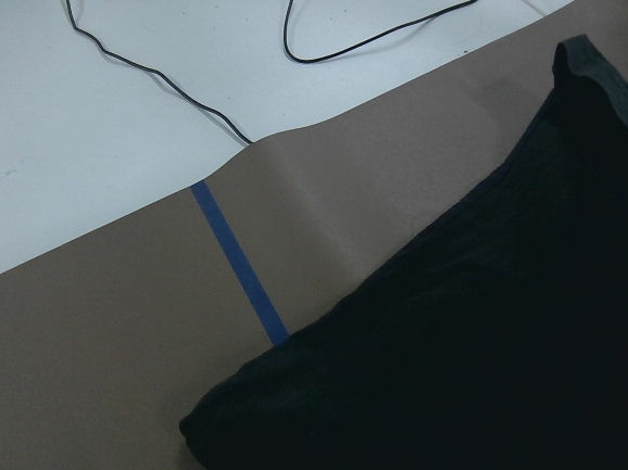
the surface at column 140, row 108 depth estimate: 51 centimetres
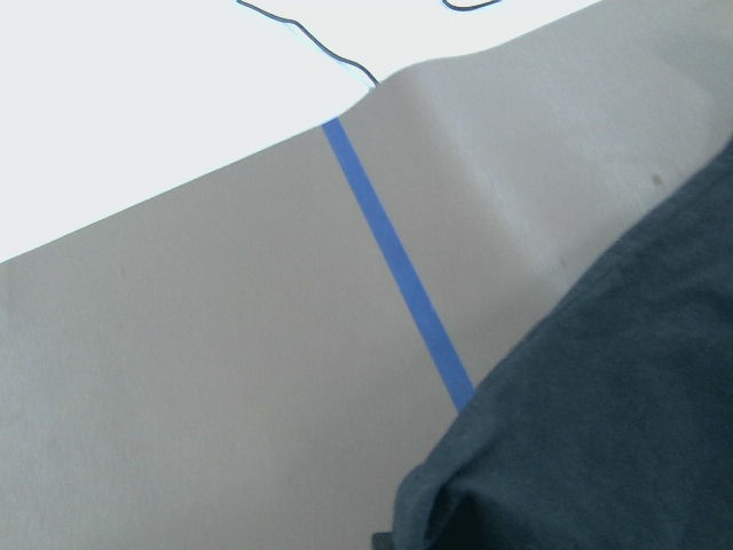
the surface at column 180, row 221 depth estimate: 28 centimetres
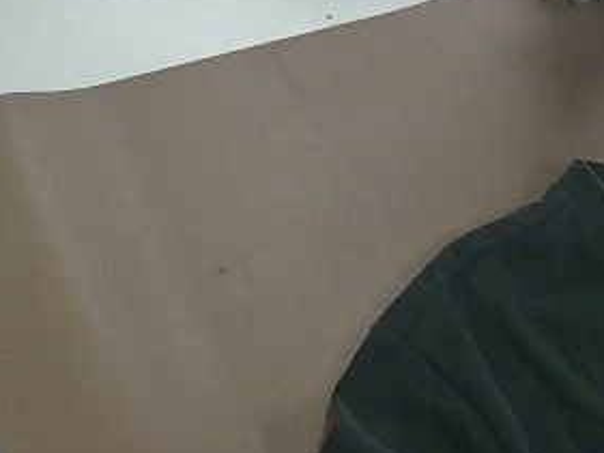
the surface at column 11, row 342 depth estimate: 40 centimetres
